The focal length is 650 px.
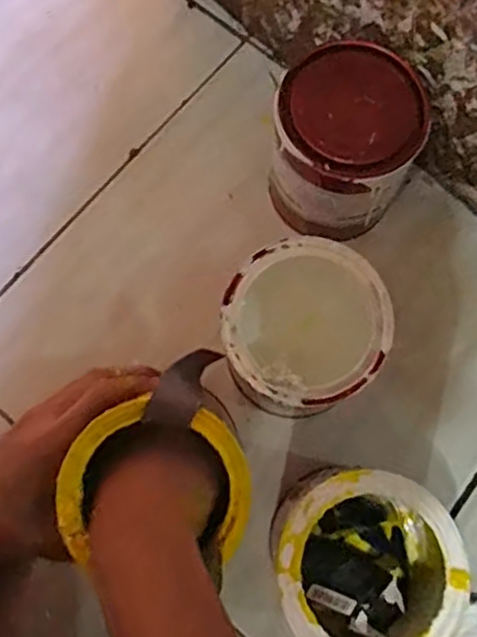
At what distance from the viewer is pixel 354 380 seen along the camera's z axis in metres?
0.418

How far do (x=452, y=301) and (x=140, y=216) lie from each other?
285 mm

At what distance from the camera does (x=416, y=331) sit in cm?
56.0

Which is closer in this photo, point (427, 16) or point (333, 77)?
point (427, 16)

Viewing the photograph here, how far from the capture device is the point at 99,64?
605 millimetres

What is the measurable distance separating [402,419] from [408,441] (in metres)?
0.018

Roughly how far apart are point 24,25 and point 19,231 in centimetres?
21.0

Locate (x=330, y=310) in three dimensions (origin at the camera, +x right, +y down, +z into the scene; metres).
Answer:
(0.071, -0.008, 0.503)

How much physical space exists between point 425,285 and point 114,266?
0.893 feet

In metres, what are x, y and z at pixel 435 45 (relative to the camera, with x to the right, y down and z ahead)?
(0.134, -0.186, 0.424)

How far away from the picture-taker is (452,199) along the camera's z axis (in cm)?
57.8

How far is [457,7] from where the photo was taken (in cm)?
38.2

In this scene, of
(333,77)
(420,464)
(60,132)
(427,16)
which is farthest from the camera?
(60,132)

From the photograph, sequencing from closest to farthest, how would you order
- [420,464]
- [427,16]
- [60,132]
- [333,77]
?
[427,16], [333,77], [420,464], [60,132]

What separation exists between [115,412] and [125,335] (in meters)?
0.172

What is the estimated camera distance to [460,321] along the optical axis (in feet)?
1.842

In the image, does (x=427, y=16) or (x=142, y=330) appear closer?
(x=427, y=16)

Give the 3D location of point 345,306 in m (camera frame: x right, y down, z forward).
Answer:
(0.082, -0.010, 0.500)

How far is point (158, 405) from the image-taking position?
39.5 centimetres

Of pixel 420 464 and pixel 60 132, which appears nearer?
pixel 420 464

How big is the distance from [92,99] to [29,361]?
0.245 meters

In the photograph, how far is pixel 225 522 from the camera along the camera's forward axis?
39.9cm

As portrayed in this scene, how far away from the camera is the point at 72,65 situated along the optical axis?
60.5cm
